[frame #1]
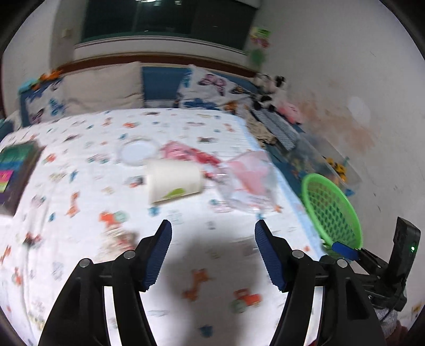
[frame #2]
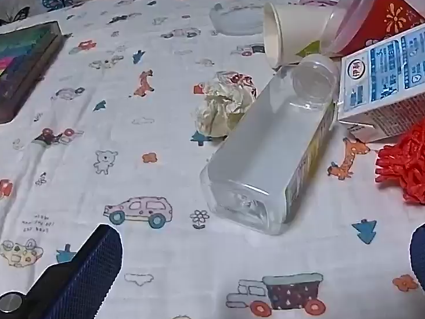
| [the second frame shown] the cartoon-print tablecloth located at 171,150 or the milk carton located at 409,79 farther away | cartoon-print tablecloth |
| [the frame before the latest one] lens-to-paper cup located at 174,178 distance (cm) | 23.1 |
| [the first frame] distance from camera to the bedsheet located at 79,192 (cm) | 22.0 |
